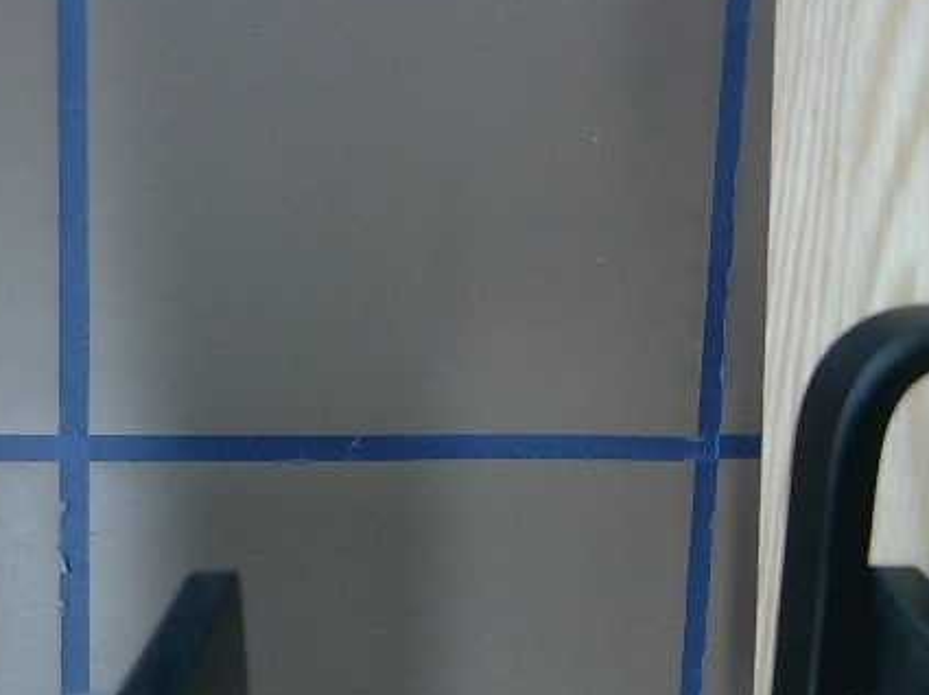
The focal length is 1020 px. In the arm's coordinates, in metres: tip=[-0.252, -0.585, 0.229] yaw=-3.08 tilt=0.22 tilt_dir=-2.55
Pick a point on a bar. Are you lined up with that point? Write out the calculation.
Bar: pixel (809, 615)
Spot straight below the gripper: (405, 399)
Gap right in the picture ≈ 0.031 m
Gap up in the picture ≈ 0.003 m
Picture right, in the arm's axes = (cos(yaw), sin(yaw)) = (cos(-3.08), sin(-3.08)) = (-0.998, -0.062)
Picture up, in the arm's axes = (-sin(yaw), cos(yaw)) = (0.062, -0.998)
Move = gap right × picture right + gap up × picture up = 0.031 × (-0.998, -0.062) + 0.003 × (0.062, -0.998) = (-0.031, -0.005) m
Target = tip + move = (-0.252, -0.585) + (-0.031, -0.005) = (-0.283, -0.590) m
Length of the move = √((-0.031)² + (-0.005)²) = 0.031 m
Lined up (within 0.02 m)? 0.031 ≥ 0.02, so no
